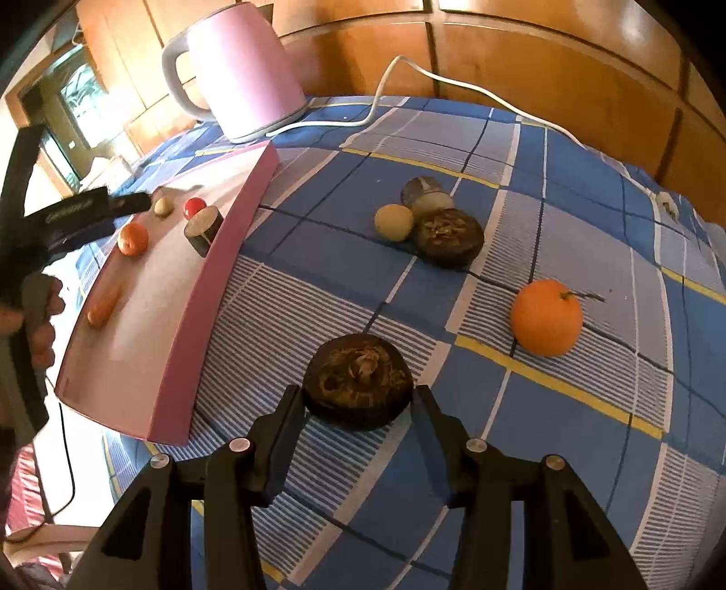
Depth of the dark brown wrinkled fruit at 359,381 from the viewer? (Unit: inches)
Approx. 4.2 in
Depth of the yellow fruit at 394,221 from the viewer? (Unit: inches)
Approx. 6.6 in
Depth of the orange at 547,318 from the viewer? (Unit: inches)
Approx. 4.3 in
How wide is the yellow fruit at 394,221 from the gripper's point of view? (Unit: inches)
Approx. 1.0 in
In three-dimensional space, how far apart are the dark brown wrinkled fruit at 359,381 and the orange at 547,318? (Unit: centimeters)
Approx. 9.2 cm
